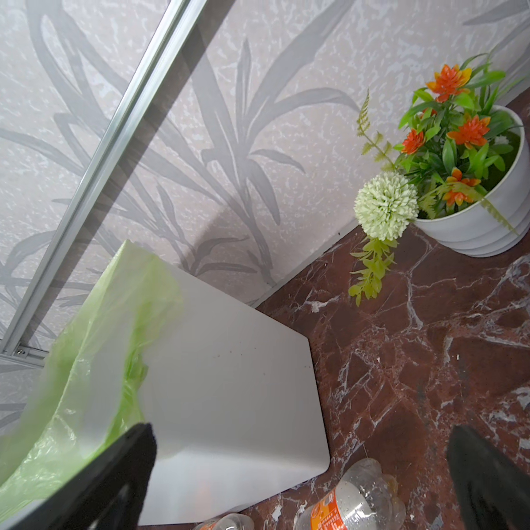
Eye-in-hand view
Q1. For the gripper to line itself up with the potted plant at [456, 184], does it need to move left or right?
A1. Right.

Q2. Should the white flower pot at [468, 230] go left or right, in this view, to end up in line with the gripper?
A2. Left.

